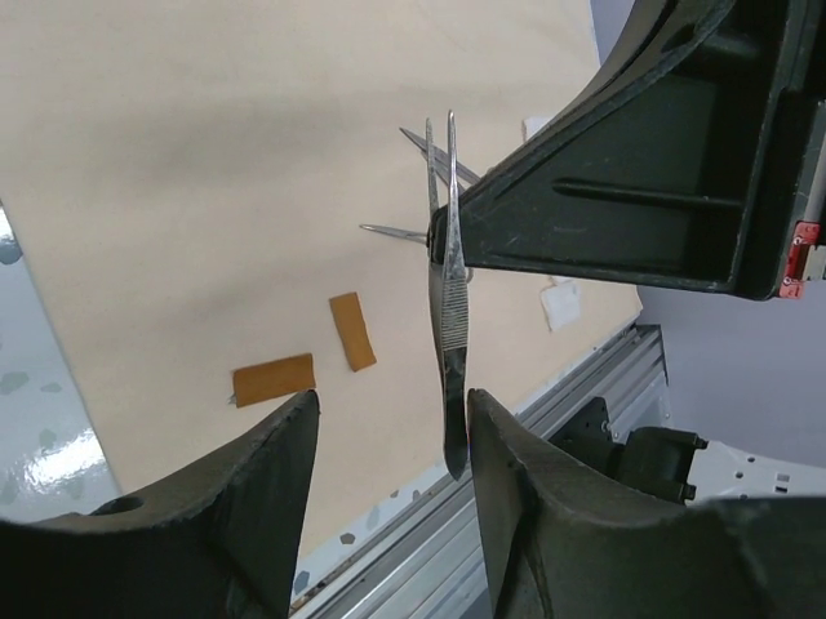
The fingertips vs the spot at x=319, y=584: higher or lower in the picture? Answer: Higher.
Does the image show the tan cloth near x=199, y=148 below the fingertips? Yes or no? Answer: No.
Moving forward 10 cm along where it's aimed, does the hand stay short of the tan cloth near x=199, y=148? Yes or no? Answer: Yes.
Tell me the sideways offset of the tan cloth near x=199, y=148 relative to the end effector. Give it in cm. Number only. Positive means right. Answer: -12.2
